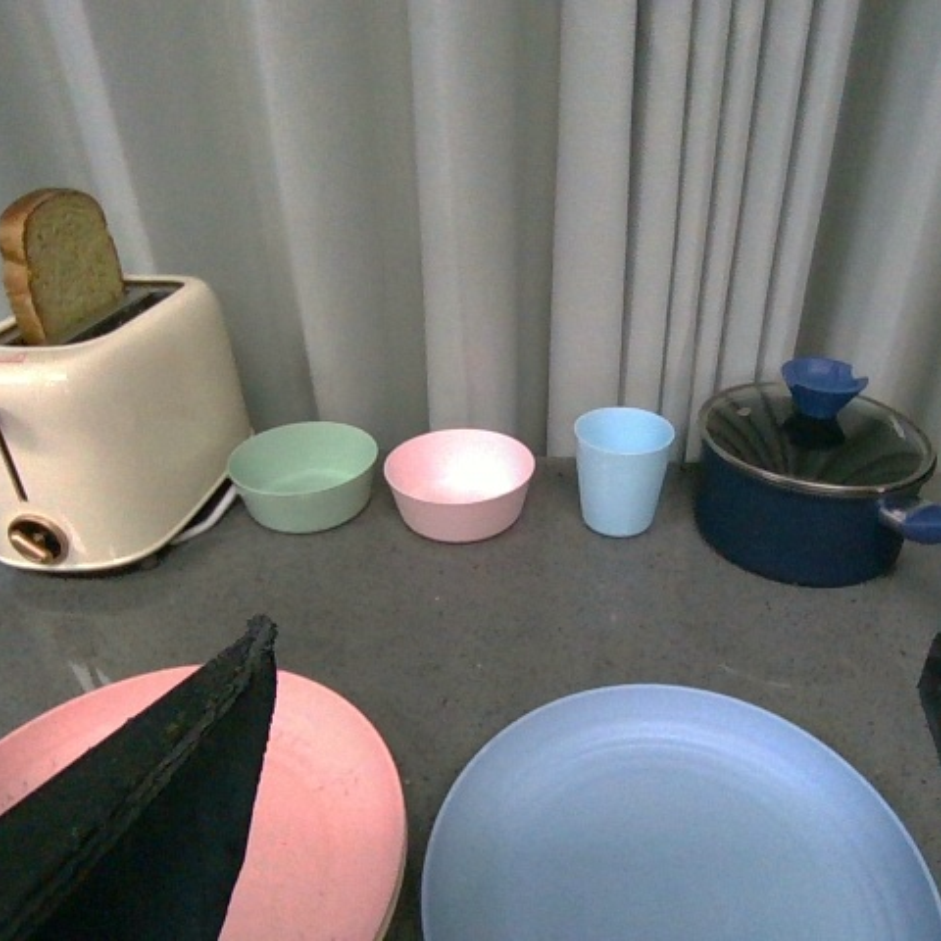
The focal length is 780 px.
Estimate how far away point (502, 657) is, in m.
0.499
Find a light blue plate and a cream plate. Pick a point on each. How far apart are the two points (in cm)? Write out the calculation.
Light blue plate: at (675, 824), depth ~ 38.7 cm
Cream plate: at (393, 887), depth ~ 33.3 cm
Difference across the image ~ 13.1 cm
Depth difference = 38.7 - 33.3 = 5.4 cm
Distance = sqrt(difference across the image**2 + depth difference**2) = sqrt(13.1**2 + 5.4**2) = 14.2 cm
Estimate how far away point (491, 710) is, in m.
0.460
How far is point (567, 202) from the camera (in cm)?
60.0
